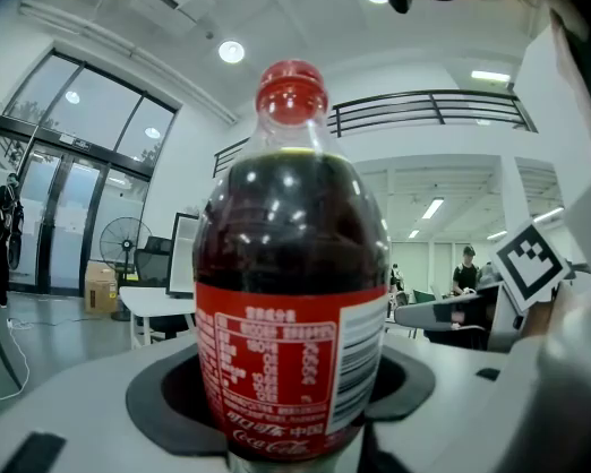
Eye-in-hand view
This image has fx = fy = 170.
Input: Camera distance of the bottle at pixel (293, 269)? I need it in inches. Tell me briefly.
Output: Approximately 2.0 inches.
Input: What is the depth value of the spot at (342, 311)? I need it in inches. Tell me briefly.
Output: Approximately 2.0 inches.
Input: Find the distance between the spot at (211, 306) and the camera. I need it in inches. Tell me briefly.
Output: Estimated at 2.2 inches.
